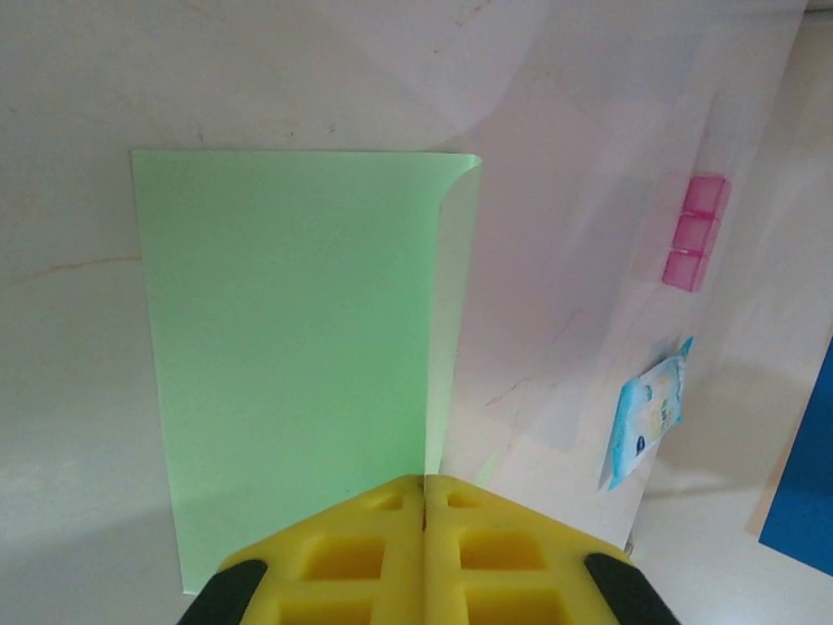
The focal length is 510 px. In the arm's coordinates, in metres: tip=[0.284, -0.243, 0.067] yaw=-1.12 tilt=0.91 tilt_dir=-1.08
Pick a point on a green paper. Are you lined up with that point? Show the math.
Green paper: at (305, 337)
Where the gripper would land if it went straight down: (257, 407)
Error right in the image ≈ 0.015 m
Error up in the image ≈ 0.013 m
Image right, in the arm's axes = (cos(yaw), sin(yaw)) = (cos(-1.12), sin(-1.12)) = (0.436, -0.900)
Image up, in the arm's axes = (-sin(yaw), cos(yaw)) = (0.900, 0.436)
Move = error right * image right + error up * image up = 0.015 * (0.436, -0.900) + 0.013 * (0.900, 0.436) = (0.018, -0.008) m
Target = tip + move = (0.284, -0.243) + (0.018, -0.008) = (0.302, -0.251) m
Length of the move = sqrt(0.018^2 + (-0.008)^2) = 0.01970 m
Lined up (within 0.02 m)? 0.01970 < 0.02, so yes
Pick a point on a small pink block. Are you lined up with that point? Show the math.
Small pink block: at (683, 274)
Where the gripper would land if it went straight down: (257, 407)
Error right in the image ≈ 0.357 m
Error up in the image ≈ -0.066 m (measured parallel to the ground, though from here the point appears above the landing spot)
Image right, in the arm's axes = (cos(yaw), sin(yaw)) = (cos(-1.12), sin(-1.12)) = (0.436, -0.900)
Image up, in the arm's axes = (-sin(yaw), cos(yaw)) = (0.900, 0.436)
Move = error right * image right + error up * image up = 0.357 * (0.436, -0.900) + (-0.066) * (0.900, 0.436) = (0.096, -0.350) m
Target = tip + move = (0.284, -0.243) + (0.096, -0.350) = (0.380, -0.593) m
Length of the move = sqrt(0.096^2 + (-0.350)^2) = 0.363 m
Lined up (within 0.02 m)? 0.363 >= 0.02, so no
